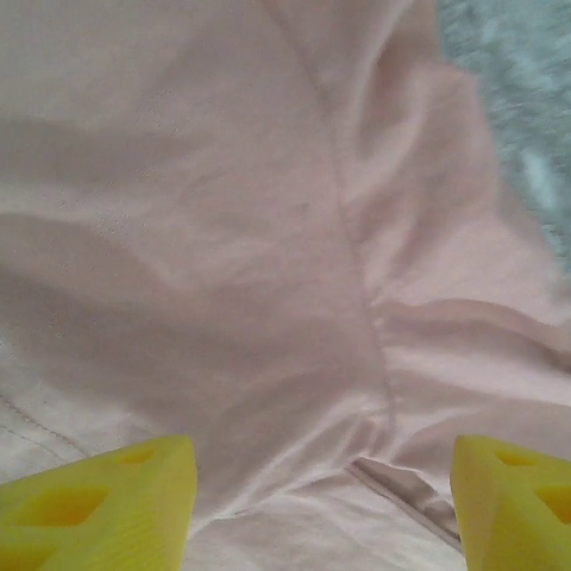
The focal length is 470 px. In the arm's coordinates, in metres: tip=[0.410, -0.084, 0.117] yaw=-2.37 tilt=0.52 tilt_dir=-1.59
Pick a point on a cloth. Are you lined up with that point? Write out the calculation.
Cloth: pixel (221, 220)
Going straight down, the gripper lands at: (230, 356)
Error right in the image ≈ -0.003 m
Error up in the image ≈ 0.053 m
Image right, in the arm's axes = (cos(yaw), sin(yaw)) = (cos(-2.37), sin(-2.37)) = (-0.717, -0.697)
Image up, in the arm's axes = (-sin(yaw), cos(yaw)) = (0.697, -0.717)
Move = error right × image right + error up × image up = -0.003 × (-0.717, -0.697) + 0.053 × (0.697, -0.717) = (0.039, -0.036) m
Goal = tip + move = (0.410, -0.084) + (0.039, -0.036) = (0.449, -0.120) m
Length of the move = √(0.039² + (-0.036)²) = 0.053 m
Lined up (within 0.02 m)? 0.053 ≥ 0.02, so no
